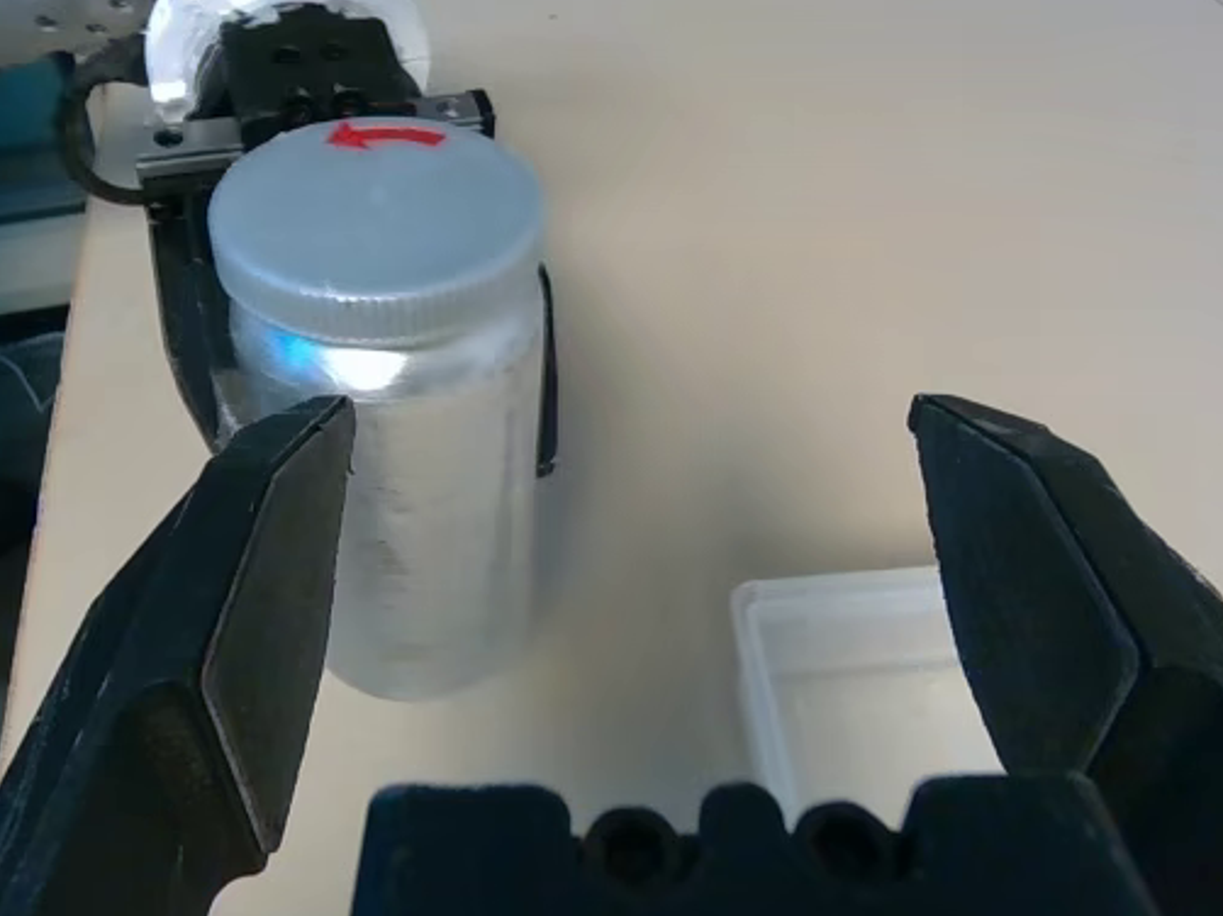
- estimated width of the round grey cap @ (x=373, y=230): 4.8 centimeters
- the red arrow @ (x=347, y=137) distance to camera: 15.1 centimeters
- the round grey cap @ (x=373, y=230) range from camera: 13.8 centimeters
